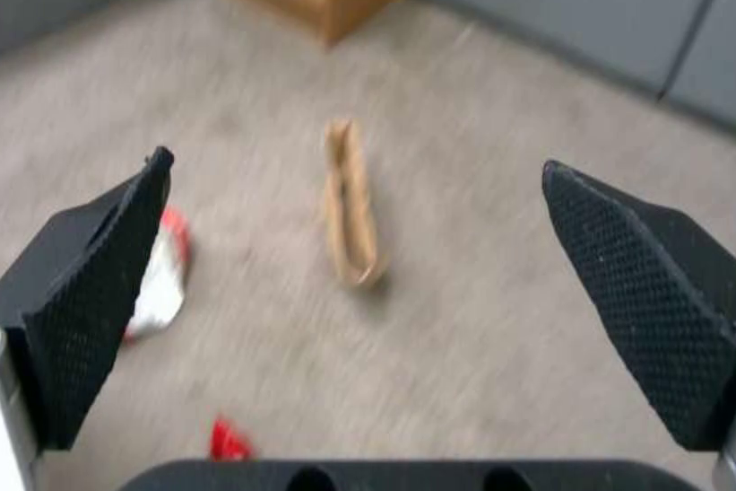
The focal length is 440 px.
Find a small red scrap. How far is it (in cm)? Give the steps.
Location: (229, 437)
Endpoints: (210, 438), (247, 438)
Apparent size = 247 - 210 = 37 px
Actual size ≈ 3.5 cm
Depth = focal length · actual size / apparent size = 440 · 3.5 / 37 = 41.6 cm
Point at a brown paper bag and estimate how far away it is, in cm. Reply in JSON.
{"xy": [350, 205], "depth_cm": 53.4}
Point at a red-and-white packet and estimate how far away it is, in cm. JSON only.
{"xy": [159, 286], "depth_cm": 49.6}
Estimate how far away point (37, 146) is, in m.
0.677
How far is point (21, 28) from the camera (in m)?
0.828
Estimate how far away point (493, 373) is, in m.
0.456
